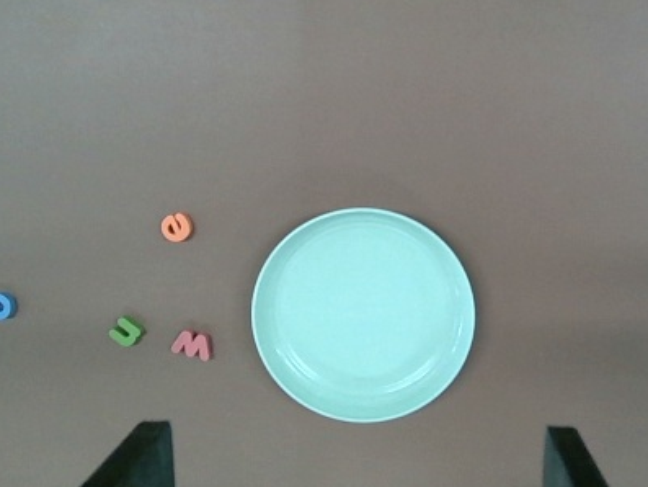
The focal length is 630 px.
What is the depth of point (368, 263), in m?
0.575
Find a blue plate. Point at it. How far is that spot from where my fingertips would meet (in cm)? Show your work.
Where the fingertips would meet: at (363, 440), depth ≈ 16.4 cm
Blue plate: at (363, 296), depth ≈ 58.0 cm
Ahead = object depth - fingertip depth = 58.0 - 16.4 = 41.6 cm
Right of the fingertips ≈ -2.8 cm
Down from the fingertips ≈ 2.0 cm
Total distance = √(ahead² + right² + down²) = √(41.6² + (-2.8)² + 2.0²) = 41.7 cm
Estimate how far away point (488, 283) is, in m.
0.582
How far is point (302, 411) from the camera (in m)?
0.603
